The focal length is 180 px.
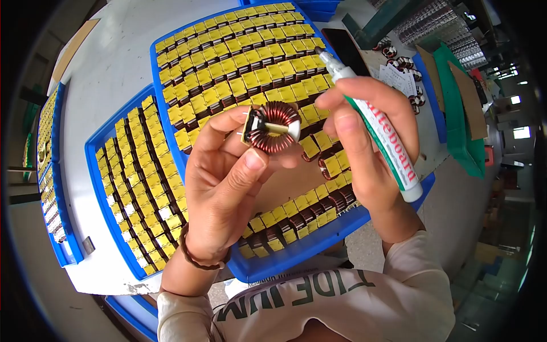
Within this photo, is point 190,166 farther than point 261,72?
No

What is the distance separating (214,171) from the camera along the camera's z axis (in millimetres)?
135

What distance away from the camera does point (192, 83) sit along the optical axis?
0.199 meters

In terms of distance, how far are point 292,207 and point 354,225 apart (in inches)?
3.96

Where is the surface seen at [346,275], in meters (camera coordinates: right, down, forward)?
(0.096, 0.147, 0.203)

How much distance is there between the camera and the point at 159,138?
0.761ft

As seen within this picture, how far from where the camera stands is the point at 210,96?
20.3 centimetres

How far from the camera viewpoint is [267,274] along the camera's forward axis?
0.215 metres

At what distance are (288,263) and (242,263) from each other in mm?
67

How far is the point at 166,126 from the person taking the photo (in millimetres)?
198

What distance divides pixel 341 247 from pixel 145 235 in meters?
0.437

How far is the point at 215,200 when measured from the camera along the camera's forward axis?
0.386ft

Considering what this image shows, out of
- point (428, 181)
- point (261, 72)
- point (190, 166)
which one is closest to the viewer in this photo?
point (190, 166)

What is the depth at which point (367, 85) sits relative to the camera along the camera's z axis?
0.077 m

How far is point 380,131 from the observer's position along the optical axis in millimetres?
92

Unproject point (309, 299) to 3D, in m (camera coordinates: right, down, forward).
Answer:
(0.042, 0.174, 0.189)

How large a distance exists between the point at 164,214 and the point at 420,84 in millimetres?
748

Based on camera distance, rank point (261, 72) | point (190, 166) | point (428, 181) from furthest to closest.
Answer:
1. point (428, 181)
2. point (261, 72)
3. point (190, 166)

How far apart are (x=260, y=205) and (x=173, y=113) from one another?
0.172 m

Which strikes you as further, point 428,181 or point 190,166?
point 428,181

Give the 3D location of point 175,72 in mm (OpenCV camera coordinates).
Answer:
(-150, -142, 195)

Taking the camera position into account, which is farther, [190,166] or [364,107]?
[190,166]

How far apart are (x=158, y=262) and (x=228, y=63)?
0.342m
